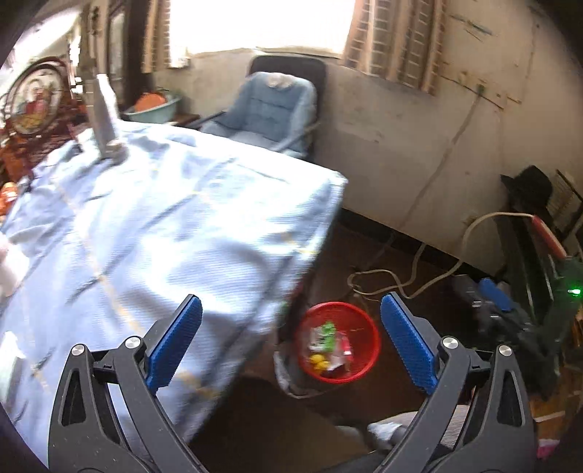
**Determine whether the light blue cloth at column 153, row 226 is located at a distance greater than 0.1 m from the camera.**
Yep.

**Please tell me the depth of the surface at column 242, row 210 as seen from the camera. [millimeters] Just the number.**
236

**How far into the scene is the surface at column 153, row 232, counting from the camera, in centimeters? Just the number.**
21.4

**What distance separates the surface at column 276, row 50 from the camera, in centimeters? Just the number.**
80.2

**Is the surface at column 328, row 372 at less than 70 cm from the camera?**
Yep.

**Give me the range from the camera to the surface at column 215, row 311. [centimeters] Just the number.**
15.2

